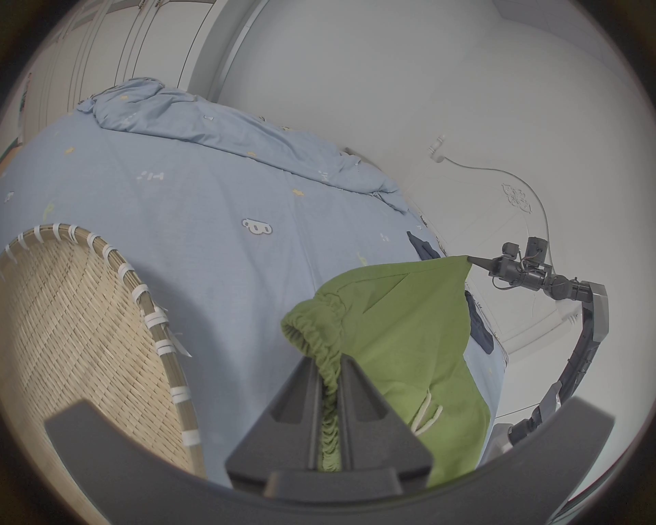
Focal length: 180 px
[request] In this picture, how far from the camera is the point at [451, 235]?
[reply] 38.1 in
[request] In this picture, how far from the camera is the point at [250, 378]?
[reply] 5.8 in
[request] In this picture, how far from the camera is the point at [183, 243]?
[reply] 7.3 in
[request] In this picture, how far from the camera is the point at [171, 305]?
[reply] 5.6 in
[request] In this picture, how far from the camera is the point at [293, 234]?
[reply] 12.4 in
